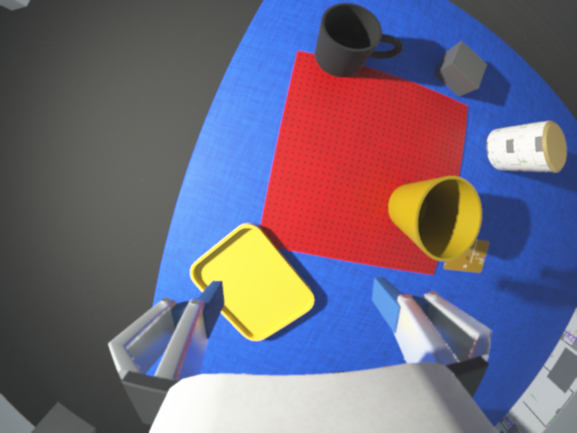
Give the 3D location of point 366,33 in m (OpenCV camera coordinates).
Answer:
(0.093, -0.219, 0.246)

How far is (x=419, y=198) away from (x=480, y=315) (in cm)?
32.5

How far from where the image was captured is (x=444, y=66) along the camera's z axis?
26.3 centimetres

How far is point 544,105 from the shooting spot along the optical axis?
28.9 cm

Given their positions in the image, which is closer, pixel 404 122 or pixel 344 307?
pixel 404 122

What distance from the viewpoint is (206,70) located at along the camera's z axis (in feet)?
2.877

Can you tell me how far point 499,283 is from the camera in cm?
34.4

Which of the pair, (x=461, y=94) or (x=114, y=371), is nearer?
(x=461, y=94)

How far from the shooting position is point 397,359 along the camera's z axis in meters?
0.365

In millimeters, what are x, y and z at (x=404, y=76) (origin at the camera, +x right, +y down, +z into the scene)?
(160, -193, 295)

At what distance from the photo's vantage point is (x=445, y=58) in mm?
271

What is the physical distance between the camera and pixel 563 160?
7.46 inches

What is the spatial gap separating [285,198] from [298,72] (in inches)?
6.49

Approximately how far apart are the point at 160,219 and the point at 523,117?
1.170 metres

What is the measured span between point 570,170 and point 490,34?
1.088 feet

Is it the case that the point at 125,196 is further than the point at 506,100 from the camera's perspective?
Yes

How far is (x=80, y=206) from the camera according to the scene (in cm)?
96.6
